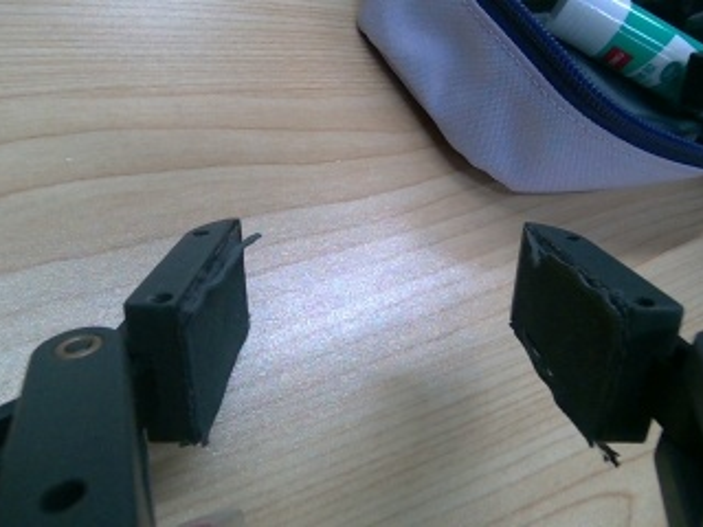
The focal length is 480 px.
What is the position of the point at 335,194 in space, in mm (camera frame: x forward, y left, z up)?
(135, 5, 19)

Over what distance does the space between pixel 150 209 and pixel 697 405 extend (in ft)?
0.359

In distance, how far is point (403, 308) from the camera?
124mm

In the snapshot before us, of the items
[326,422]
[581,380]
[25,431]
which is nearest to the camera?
[25,431]

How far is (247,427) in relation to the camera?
0.097 metres

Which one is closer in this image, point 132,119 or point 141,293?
point 141,293

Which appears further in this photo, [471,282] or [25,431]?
[471,282]

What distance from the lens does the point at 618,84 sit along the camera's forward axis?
22.4 cm

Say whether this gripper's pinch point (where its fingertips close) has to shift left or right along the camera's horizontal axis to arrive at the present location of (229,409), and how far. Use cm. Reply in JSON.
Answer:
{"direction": "left", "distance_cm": 3.0}

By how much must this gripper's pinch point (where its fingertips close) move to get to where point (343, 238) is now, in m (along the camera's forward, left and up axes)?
(0.021, 0.007, 0.002)

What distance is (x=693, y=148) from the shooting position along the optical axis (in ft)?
0.462

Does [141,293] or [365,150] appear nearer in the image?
[141,293]

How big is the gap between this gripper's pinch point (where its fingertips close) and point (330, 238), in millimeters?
22

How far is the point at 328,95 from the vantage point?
153 mm

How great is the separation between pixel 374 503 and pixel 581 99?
0.366 ft

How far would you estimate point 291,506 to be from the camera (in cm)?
9.2

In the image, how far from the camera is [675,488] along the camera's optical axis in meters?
0.064

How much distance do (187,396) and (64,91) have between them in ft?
0.305

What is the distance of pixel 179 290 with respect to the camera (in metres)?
0.068

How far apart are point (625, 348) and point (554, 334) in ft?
0.057

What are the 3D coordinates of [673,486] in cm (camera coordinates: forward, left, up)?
(6.4, -4.4, -3.0)

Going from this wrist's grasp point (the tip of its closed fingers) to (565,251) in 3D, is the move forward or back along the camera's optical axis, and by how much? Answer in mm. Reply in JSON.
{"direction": "back", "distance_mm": 25}

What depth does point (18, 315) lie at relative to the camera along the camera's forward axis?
0.298ft

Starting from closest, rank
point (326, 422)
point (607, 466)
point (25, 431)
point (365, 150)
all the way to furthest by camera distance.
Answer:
point (25, 431)
point (326, 422)
point (607, 466)
point (365, 150)

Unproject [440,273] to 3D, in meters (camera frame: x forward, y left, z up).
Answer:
(0.135, -0.025, -0.003)

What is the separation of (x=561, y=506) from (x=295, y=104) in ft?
0.429

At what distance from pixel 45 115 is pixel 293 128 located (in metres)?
0.063
